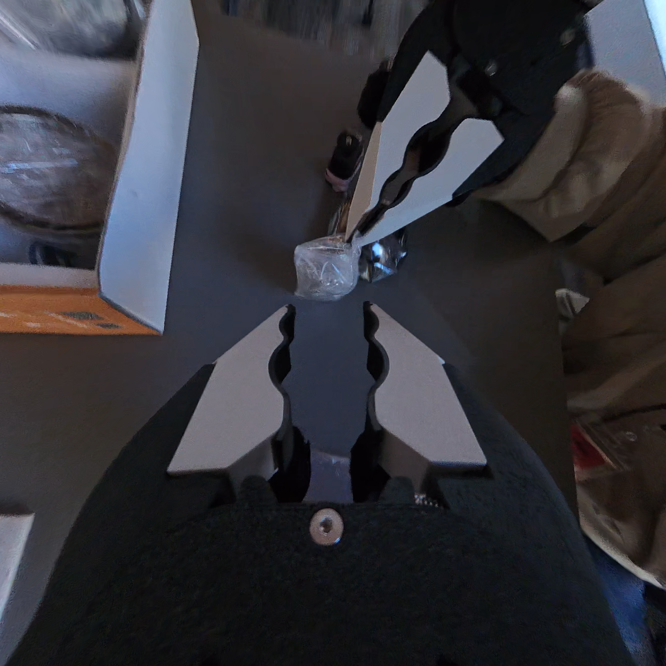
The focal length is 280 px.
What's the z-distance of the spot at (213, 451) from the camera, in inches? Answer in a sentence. Measured from the camera, the spot at (213, 451) is 2.6 inches away.
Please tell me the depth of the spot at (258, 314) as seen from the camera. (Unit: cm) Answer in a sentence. The estimated depth of the spot at (258, 314) from the camera is 25.0 centimeters.
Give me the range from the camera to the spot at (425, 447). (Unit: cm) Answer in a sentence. The spot at (425, 447) appears at a camera distance of 6.7 centimeters.
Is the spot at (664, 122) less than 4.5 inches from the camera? No
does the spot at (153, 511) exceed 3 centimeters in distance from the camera Yes
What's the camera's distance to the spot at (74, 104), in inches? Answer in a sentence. The spot at (74, 104) appears at a camera distance of 8.5 inches.
